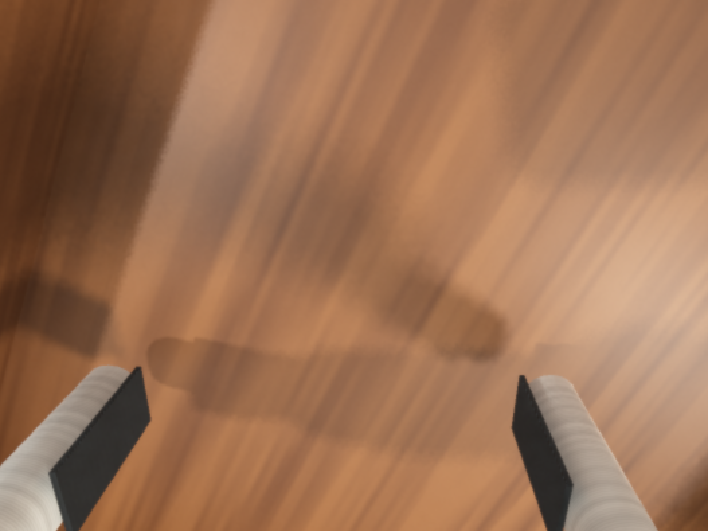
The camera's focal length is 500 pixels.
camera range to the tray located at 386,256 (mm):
114
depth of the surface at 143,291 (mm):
119
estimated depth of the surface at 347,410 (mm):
129
